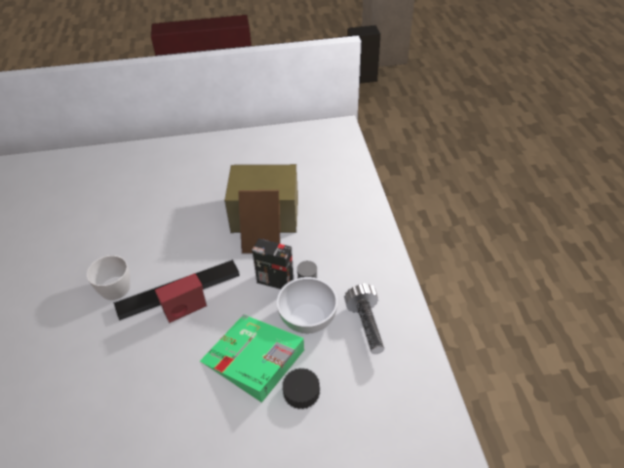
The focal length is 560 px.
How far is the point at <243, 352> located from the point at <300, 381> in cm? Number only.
9.3
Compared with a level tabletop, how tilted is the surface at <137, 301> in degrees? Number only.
0
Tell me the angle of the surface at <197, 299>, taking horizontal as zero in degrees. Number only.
90
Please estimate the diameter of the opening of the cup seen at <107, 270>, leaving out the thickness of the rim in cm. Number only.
5.6
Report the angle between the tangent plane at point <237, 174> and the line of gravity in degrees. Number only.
90
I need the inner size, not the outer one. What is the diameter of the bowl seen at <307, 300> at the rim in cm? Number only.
8.1
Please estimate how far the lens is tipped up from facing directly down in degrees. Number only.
44
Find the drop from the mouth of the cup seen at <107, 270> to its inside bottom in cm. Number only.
4.2
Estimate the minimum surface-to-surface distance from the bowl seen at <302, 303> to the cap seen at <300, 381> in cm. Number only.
5.3
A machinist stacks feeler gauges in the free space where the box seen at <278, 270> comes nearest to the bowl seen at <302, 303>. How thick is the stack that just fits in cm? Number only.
1.4
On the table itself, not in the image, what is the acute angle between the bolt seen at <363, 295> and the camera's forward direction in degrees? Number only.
10
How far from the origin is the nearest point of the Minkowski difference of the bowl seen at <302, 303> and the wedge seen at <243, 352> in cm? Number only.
0.6
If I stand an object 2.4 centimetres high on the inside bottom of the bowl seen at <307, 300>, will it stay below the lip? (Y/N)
Y
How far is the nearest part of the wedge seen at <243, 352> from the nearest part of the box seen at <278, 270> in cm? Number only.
5.9
